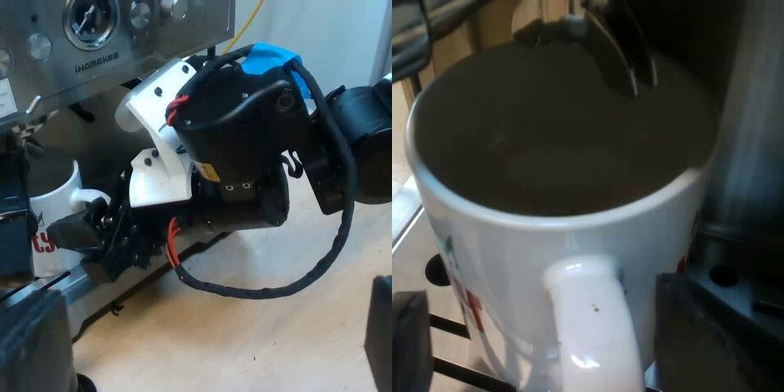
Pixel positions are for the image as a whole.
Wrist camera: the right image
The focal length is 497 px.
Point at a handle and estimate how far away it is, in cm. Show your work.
Pixel: (588, 318)
Endpoints: (555, 331), (631, 321)
Size in pixels = sqrt((631 - 555)**2 + (331 - 321)**2) = 77 px
Real size ~ 1.6 cm
Distance = focal length * real size / size in pixels = 497 * 1.6 / 77 = 10.3 cm
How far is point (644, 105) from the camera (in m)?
0.135
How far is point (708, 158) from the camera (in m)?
0.119
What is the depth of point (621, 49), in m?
0.120
